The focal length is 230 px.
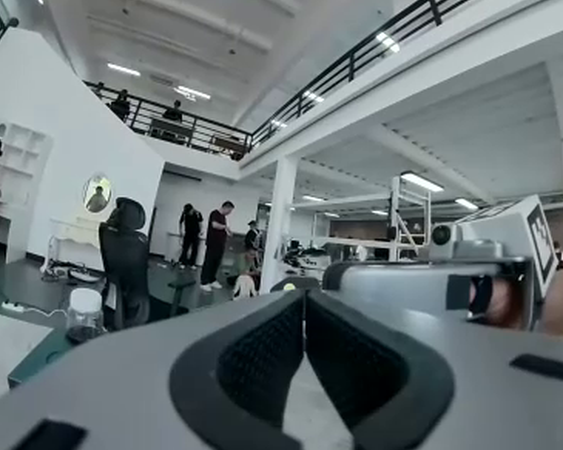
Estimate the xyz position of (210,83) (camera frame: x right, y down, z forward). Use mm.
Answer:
(-2130, -3945, 5771)

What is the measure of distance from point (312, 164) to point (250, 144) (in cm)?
210.8

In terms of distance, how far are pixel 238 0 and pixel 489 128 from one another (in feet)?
16.201

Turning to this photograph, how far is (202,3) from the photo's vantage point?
3.360 meters

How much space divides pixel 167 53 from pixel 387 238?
261.22 inches

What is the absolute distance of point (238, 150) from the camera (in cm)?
532.7

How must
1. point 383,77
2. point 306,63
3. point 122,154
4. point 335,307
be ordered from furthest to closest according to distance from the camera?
point 306,63, point 122,154, point 383,77, point 335,307

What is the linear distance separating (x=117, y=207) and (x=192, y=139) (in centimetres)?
428.9

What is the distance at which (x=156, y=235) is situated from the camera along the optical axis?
529.7 centimetres

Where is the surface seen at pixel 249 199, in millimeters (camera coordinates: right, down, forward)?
(-776, -594, 5523)

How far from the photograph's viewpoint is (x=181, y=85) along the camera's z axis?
559.2cm

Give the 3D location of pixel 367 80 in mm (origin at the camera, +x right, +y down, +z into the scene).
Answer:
(814, -1351, 1828)

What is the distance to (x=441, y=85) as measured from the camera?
1.275 m

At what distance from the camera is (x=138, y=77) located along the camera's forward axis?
5.307 metres

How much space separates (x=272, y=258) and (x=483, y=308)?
3348 mm

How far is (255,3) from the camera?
3315mm

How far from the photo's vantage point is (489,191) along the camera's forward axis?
3.764m

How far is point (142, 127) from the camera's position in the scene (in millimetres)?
4573

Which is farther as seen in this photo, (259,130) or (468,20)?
(259,130)

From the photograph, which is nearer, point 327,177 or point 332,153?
point 332,153

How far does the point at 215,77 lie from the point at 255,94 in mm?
1694

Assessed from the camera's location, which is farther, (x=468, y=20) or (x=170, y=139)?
(x=170, y=139)

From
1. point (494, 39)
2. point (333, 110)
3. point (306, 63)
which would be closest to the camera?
point (494, 39)
